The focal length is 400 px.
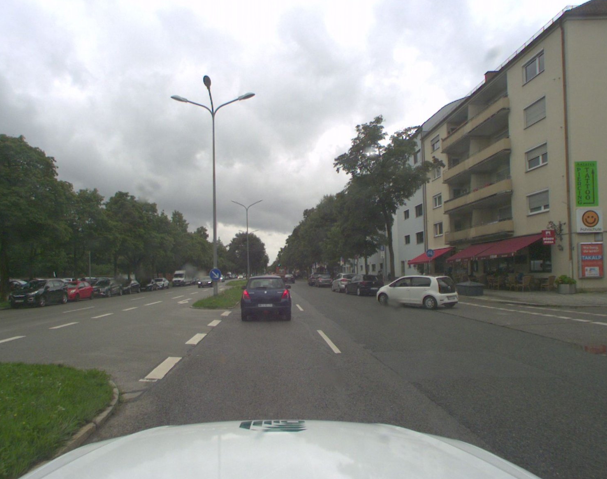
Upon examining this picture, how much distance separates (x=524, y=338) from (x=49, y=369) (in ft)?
32.3

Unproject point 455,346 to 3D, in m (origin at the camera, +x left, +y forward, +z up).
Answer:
(-3.17, 8.68, -2.26)

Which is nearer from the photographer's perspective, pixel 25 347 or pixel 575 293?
pixel 25 347

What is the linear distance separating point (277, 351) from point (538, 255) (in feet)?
90.4

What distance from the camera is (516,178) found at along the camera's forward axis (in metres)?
28.0

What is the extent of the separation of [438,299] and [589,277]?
36.4ft

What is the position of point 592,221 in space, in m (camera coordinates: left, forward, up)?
(-15.06, 22.71, 0.82)

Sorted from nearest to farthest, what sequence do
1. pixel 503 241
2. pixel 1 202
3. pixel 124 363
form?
pixel 124 363 < pixel 1 202 < pixel 503 241

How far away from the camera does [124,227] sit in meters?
40.8

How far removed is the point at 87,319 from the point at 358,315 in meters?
9.95

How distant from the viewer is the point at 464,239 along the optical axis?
37144 millimetres

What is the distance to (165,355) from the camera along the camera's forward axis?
7.15 m

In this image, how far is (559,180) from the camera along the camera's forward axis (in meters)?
24.2

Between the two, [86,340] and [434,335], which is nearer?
[86,340]

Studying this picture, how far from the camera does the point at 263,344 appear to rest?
8417 millimetres

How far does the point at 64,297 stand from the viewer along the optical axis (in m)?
25.0

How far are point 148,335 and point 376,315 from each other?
816 centimetres

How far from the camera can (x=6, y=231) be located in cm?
2378

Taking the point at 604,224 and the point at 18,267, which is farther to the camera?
the point at 18,267

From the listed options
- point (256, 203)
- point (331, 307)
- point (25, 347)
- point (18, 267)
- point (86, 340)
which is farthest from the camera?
point (18, 267)

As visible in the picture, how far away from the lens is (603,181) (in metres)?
23.2

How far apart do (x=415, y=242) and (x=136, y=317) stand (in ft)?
120

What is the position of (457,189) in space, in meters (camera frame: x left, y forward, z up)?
(-13.63, 37.89, 4.29)
